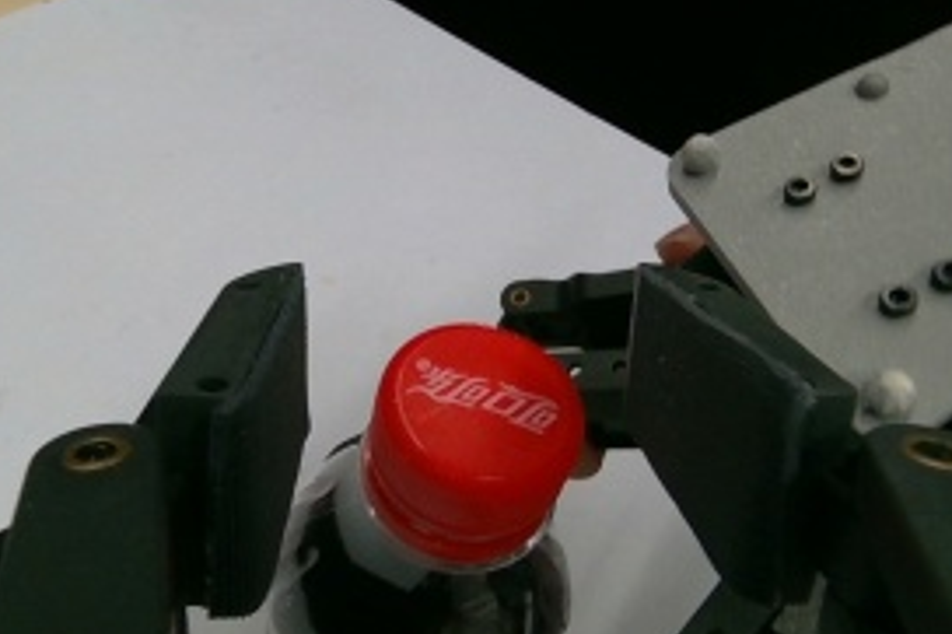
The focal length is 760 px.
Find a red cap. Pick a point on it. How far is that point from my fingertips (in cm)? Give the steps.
Where the fingertips would meet: at (485, 362), depth ≈ 11.2 cm
Red cap: at (470, 436), depth ≈ 11.6 cm
Ahead = object depth - fingertip depth = 11.6 - 11.2 = 0.4 cm
Right of the fingertips ≈ -0.2 cm
Down from the fingertips ≈ 1.2 cm
Straight-line distance = √(ahead² + right² + down²) = √(0.4² + (-0.2)² + 1.2²) = 1.3 cm
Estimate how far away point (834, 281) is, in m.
0.116
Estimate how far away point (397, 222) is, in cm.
40.8
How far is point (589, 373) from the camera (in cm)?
16.7
